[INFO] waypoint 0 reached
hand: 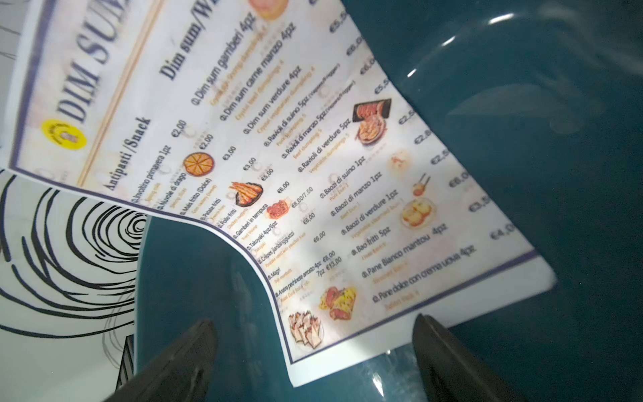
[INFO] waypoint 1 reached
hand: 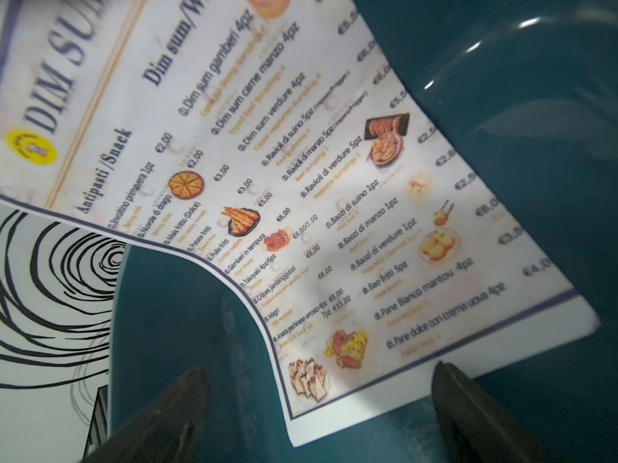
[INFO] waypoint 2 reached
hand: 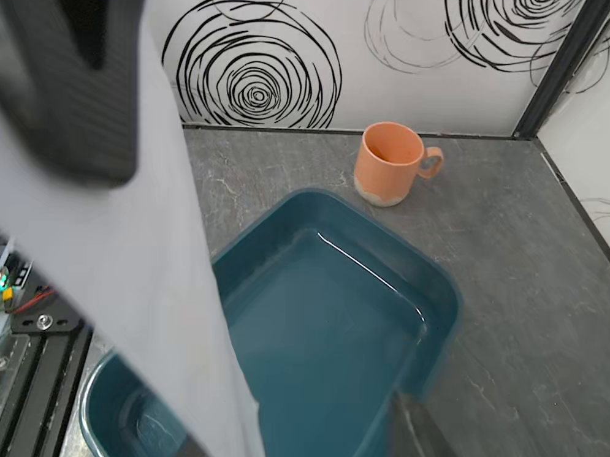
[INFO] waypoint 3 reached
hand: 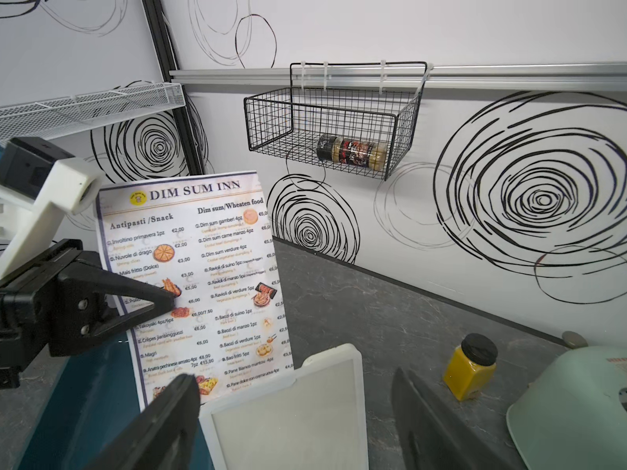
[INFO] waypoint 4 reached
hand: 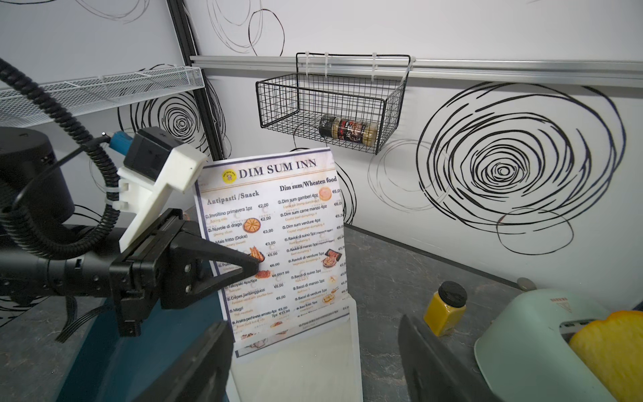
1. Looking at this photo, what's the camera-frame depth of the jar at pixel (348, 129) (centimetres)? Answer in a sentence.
The jar at pixel (348, 129) has a depth from the camera of 40.8 cm.
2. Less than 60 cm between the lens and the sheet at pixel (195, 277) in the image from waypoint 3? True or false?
true
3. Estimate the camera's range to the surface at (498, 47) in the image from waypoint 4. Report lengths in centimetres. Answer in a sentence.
From the lens, the surface at (498, 47) in the image from waypoint 4 is about 38.5 cm away.
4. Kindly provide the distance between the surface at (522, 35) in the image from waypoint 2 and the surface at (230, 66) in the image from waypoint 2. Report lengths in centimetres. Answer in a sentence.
Measured in 3D, the distance from the surface at (522, 35) in the image from waypoint 2 to the surface at (230, 66) in the image from waypoint 2 is 50.8 cm.
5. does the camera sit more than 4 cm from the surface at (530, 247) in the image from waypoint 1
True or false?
true
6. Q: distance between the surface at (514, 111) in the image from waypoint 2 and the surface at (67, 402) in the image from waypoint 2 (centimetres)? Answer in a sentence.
The vector from the surface at (514, 111) in the image from waypoint 2 to the surface at (67, 402) in the image from waypoint 2 has a length of 83.9 cm.
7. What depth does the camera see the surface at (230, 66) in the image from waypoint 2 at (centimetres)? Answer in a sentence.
Along the camera's viewing axis, the surface at (230, 66) in the image from waypoint 2 is 68.9 cm out.
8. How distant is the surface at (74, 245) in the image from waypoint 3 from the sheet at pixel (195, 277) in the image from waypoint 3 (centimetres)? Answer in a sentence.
A straight line from the sheet at pixel (195, 277) in the image from waypoint 3 to the surface at (74, 245) in the image from waypoint 3 would be 11.4 cm long.
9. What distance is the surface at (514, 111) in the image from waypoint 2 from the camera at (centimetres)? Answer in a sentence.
The range from the camera to the surface at (514, 111) in the image from waypoint 2 is 79.5 cm.
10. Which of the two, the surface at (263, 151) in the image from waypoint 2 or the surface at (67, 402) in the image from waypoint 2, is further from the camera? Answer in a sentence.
As for the surface at (263, 151) in the image from waypoint 2 and the surface at (67, 402) in the image from waypoint 2, the farther away is the surface at (263, 151) in the image from waypoint 2.
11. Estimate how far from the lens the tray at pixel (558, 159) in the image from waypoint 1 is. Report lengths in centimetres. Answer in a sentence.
Measured from the camera, the tray at pixel (558, 159) in the image from waypoint 1 is 7.6 cm away.
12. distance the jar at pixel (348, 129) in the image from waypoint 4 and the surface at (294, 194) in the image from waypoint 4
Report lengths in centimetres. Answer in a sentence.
The distance separating the jar at pixel (348, 129) in the image from waypoint 4 and the surface at (294, 194) in the image from waypoint 4 is roughly 22.5 cm.
